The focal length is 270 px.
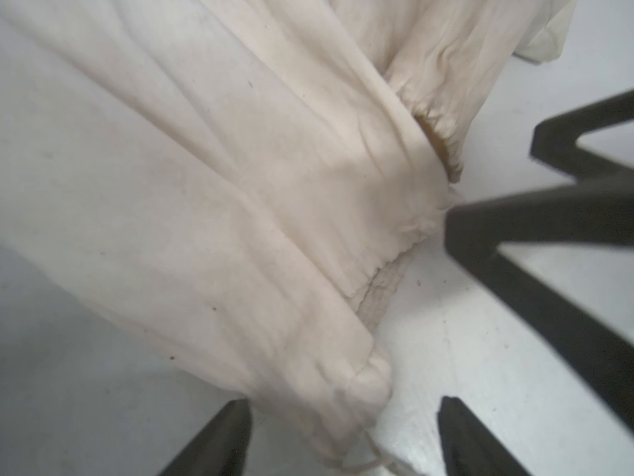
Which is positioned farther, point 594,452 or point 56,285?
point 594,452

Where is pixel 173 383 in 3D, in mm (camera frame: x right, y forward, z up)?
(-59, 107, -56)

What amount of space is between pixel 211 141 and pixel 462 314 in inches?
5.77

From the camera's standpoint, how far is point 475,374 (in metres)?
0.135

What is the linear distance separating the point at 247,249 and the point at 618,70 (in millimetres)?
353

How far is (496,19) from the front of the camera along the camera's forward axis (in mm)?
117

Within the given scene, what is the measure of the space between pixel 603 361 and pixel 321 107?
0.407 ft

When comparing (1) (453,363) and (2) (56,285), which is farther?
(1) (453,363)

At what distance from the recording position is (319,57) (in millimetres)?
122

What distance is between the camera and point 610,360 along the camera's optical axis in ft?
0.213

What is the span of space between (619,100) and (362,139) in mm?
98

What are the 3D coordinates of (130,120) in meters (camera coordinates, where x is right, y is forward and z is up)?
(-0.075, 0.106, 0.044)

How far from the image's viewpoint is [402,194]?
0.133 m

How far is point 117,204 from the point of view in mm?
102

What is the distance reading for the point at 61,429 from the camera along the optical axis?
0.095 metres

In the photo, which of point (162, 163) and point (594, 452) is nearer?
point (162, 163)

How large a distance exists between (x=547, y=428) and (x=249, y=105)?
0.678 ft

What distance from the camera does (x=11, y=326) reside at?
0.100 metres

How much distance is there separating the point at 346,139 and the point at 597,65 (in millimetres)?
272

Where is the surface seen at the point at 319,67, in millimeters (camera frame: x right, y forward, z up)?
(1, 123, 73)

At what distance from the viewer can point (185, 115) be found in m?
0.112
